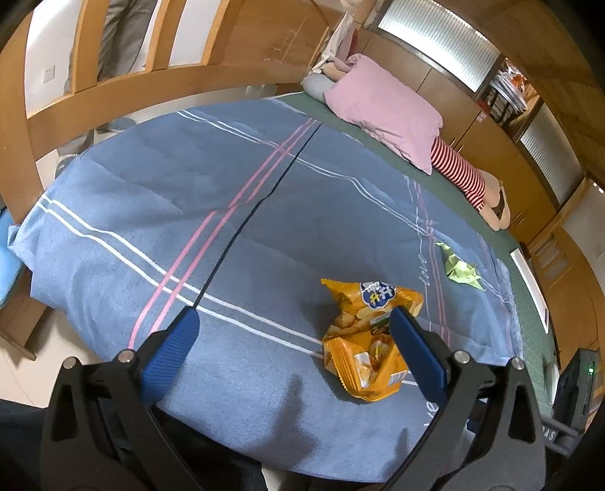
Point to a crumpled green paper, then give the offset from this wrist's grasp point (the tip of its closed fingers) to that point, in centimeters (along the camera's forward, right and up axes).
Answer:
(459, 265), offset (23.2, 32.0, -0.8)

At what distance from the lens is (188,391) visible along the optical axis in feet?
0.46

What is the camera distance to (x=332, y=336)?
19.8 cm

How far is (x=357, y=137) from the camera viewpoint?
65.9 centimetres

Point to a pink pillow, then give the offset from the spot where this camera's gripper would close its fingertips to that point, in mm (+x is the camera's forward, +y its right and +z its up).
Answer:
[385,109], offset (587, 346, 537)

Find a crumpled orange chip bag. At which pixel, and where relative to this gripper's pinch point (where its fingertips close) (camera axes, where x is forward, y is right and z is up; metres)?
(368, 336), offset (0.058, 0.068, -0.049)

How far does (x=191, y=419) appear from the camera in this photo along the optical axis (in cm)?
12.9

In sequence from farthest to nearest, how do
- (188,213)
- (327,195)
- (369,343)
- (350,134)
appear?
(350,134) → (327,195) → (188,213) → (369,343)

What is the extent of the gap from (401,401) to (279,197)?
0.987 feet

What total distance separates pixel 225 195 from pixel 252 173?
6.8cm

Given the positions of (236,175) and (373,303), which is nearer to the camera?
(373,303)

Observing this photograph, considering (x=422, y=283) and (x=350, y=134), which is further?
(x=350, y=134)

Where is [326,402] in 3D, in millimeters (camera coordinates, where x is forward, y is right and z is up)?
(173, 31, -144)

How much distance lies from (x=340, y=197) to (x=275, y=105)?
0.37 metres

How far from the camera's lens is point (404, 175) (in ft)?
1.99

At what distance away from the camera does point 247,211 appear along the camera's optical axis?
0.892ft

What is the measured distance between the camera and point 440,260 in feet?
1.31

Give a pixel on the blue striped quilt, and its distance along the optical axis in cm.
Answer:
(189,211), 24.0 cm

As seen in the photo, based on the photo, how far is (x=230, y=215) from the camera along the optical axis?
0.842 ft

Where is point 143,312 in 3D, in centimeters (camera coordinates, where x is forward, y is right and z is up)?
(15.9, -12.5, -5.8)

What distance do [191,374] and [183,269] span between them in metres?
0.10
